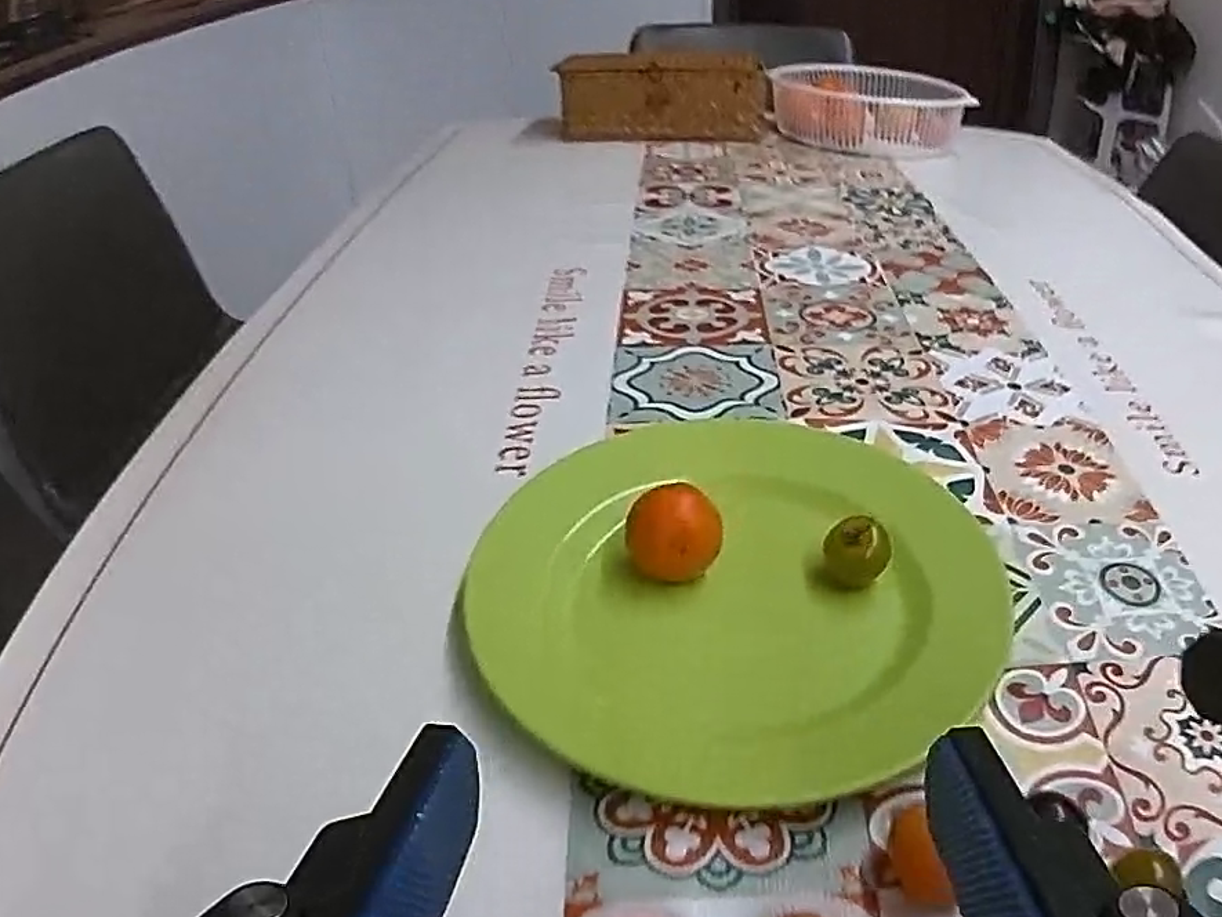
the wicker box at 615,91 distance from lens (cm) = 94.6
the orange at 677,528 est. width (cm) = 3.9
estimated width of the green plate at 753,684 (cm) = 21.7
the wicker box at 615,91 to the white basket at 860,111 straight line (cm) = 30.0
